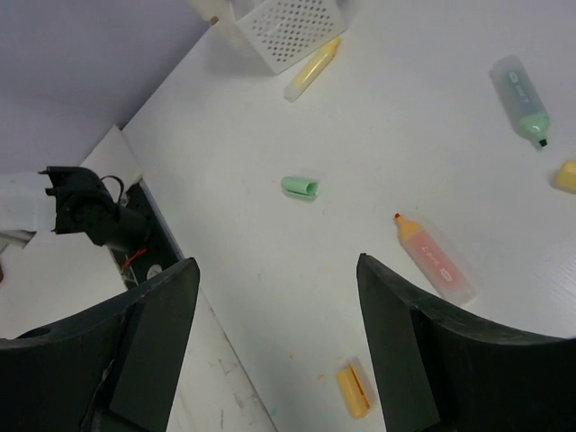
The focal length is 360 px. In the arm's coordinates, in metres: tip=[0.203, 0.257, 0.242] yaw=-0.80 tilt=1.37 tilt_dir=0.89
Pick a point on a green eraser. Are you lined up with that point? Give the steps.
Green eraser: at (300, 186)
Spot straight below the gripper: (402, 334)
Error right in the picture ≈ -0.086 m
Error up in the picture ≈ 0.166 m
Picture right, in the arm's axes = (cos(yaw), sin(yaw)) = (cos(-0.80), sin(-0.80)) = (0.697, -0.717)
Picture up, in the arm's axes = (-sin(yaw), cos(yaw)) = (0.717, 0.697)
Move = error right × picture right + error up × picture up = -0.086 × (0.697, -0.717) + 0.166 × (0.717, 0.697) = (0.059, 0.177) m
Goal = tip + move = (0.203, 0.257) + (0.059, 0.177) = (0.262, 0.434) m
Length of the move = √(0.059² + 0.177²) = 0.187 m
Lined up (within 0.02 m)? 0.187 ≥ 0.02, so no
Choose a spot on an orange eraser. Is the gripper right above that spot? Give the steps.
Orange eraser: at (354, 390)
Spot straight below the gripper: (402, 334)
Error right in the picture ≈ -0.046 m
Error up in the picture ≈ -0.046 m
Picture right, in the arm's axes = (cos(yaw), sin(yaw)) = (cos(-0.80), sin(-0.80)) = (0.697, -0.717)
Picture up, in the arm's axes = (-sin(yaw), cos(yaw)) = (0.717, 0.697)
Move = error right × picture right + error up × picture up = -0.046 × (0.697, -0.717) + (-0.046) × (0.717, 0.697) = (-0.065, 0.001) m
Goal = tip + move = (0.203, 0.257) + (-0.065, 0.001) = (0.138, 0.258) m
Length of the move = √((-0.065)² + 0.001²) = 0.065 m
Lined up (within 0.02 m)? 0.065 ≥ 0.02, so no
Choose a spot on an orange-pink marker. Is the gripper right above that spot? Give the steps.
Orange-pink marker: at (434, 257)
Spot straight below the gripper: (402, 334)
Error right in the picture ≈ 0.040 m
Error up in the picture ≈ 0.061 m
Picture right, in the arm's axes = (cos(yaw), sin(yaw)) = (cos(-0.80), sin(-0.80)) = (0.697, -0.717)
Picture up, in the arm's axes = (-sin(yaw), cos(yaw)) = (0.717, 0.697)
Move = error right × picture right + error up × picture up = 0.040 × (0.697, -0.717) + 0.061 × (0.717, 0.697) = (0.072, 0.014) m
Goal = tip + move = (0.203, 0.257) + (0.072, 0.014) = (0.275, 0.271) m
Length of the move = √(0.072² + 0.014²) = 0.073 m
Lined up (within 0.02 m)? 0.073 ≥ 0.02, so no
